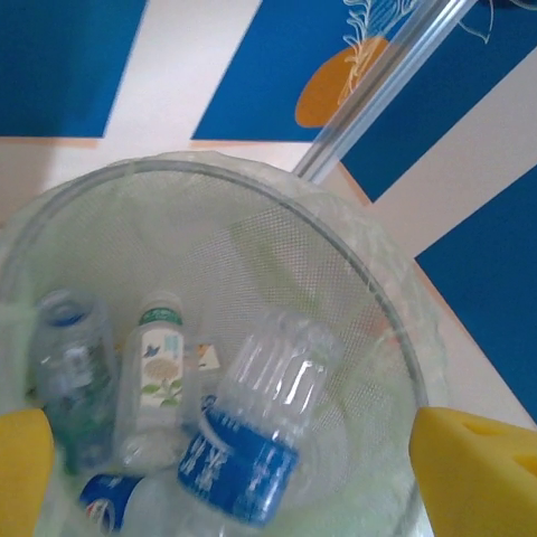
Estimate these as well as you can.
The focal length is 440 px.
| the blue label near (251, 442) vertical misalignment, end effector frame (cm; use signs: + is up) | -12.2 |
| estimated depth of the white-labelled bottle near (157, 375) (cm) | 30.8 |
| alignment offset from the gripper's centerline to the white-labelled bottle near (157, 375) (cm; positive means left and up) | (4.9, -12.9) |
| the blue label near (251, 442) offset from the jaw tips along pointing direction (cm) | 11.0 |
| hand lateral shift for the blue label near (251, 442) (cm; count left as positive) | -1.3 |
